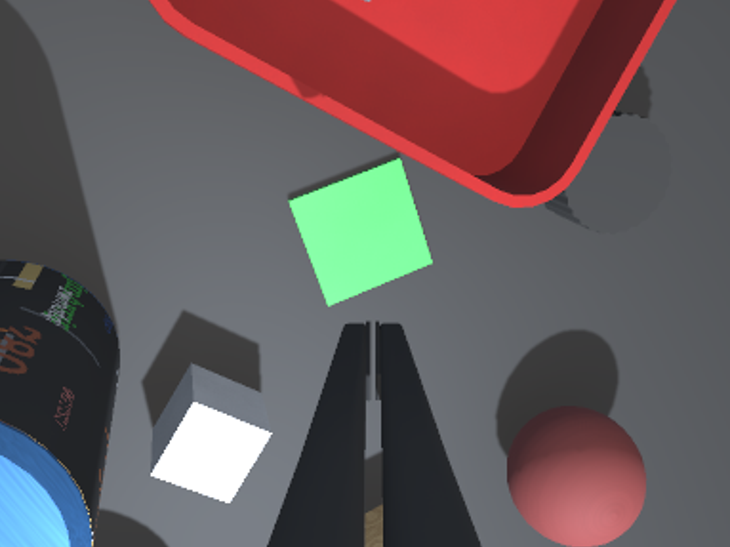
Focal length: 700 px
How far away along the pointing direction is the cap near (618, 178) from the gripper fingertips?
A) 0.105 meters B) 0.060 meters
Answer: A
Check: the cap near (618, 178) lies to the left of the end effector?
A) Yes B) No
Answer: B
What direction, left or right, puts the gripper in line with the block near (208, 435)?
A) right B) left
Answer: B
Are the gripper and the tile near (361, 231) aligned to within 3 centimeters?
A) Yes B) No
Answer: A
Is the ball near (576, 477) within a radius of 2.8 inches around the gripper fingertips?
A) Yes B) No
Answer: B
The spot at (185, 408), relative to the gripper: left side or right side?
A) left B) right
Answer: A
